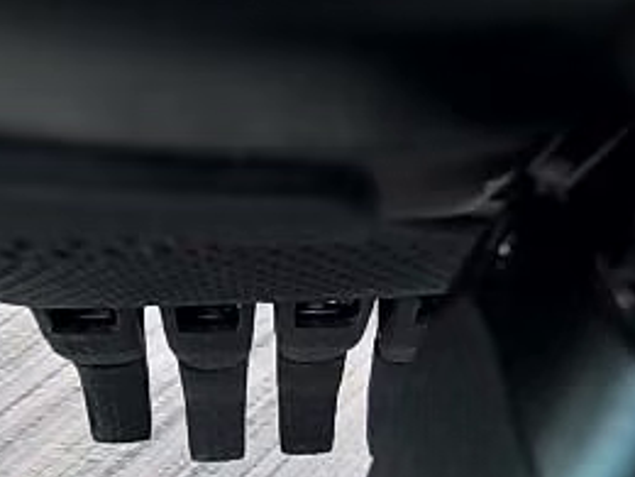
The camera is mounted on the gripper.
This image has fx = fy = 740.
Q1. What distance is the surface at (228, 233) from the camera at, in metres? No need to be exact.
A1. 0.07 metres

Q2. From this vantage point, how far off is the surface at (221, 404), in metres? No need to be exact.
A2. 0.16 metres

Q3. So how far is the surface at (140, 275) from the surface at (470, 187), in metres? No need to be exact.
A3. 0.04 metres

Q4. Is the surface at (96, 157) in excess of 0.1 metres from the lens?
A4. nope

